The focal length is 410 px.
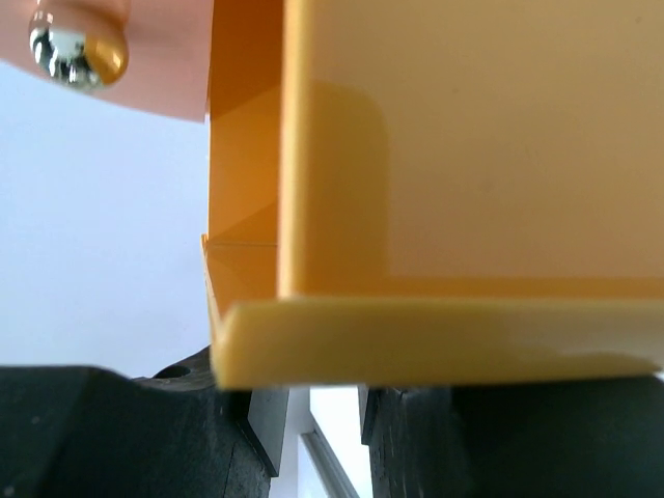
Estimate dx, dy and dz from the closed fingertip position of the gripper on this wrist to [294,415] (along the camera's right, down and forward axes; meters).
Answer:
(-0.085, 0.308, 0.634)

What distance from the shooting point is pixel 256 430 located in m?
0.089

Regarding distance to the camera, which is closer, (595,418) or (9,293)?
(595,418)

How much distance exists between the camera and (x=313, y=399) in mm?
709

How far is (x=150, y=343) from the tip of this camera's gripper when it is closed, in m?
0.670

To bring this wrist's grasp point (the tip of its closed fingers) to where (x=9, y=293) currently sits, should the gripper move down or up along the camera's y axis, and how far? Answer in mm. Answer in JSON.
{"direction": "down", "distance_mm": 56}

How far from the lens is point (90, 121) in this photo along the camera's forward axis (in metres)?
0.661

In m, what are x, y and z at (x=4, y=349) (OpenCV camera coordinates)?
(-0.536, 0.164, 0.641)

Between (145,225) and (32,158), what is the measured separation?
19.5 cm

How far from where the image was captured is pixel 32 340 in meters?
0.653

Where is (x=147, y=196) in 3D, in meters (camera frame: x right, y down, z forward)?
(-0.332, -0.085, 0.695)

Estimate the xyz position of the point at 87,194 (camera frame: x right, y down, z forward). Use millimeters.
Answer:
(-419, -85, 667)

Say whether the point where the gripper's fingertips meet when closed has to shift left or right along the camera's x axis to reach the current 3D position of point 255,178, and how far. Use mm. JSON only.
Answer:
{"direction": "left", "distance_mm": 39}

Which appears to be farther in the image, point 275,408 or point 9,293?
point 9,293

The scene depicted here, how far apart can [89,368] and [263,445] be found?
0.223 feet

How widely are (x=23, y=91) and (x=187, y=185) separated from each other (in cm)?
27.7

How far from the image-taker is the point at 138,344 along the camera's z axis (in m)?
0.706

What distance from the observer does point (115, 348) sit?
0.695 m

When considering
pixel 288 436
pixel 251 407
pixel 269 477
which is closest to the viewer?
pixel 251 407

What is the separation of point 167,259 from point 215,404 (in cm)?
70.7

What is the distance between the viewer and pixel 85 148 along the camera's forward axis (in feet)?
2.171

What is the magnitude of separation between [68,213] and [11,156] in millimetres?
116

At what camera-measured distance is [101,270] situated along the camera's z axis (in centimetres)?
68.1

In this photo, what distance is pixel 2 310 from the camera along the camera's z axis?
638mm

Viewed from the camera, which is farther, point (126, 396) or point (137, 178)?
point (137, 178)

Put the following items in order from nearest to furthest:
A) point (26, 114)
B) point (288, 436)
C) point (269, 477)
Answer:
point (269, 477)
point (26, 114)
point (288, 436)

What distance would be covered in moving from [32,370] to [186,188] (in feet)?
2.399
